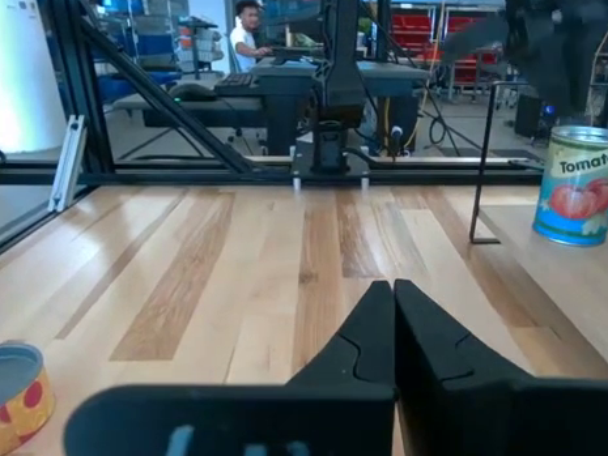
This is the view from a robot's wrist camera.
Input: What distance separates pixel (592, 177) from the camera? (in cm) A rough figure will do.
Output: 35
Input: In three-dimensional space, how far apart are pixel (592, 177) and pixel (215, 50)? (in cm) A rough figure will do.
Output: 481
Input: Looking at this photo, is pixel (215, 50) or pixel (497, 21) farther from where the picture was taken?
Output: pixel (215, 50)
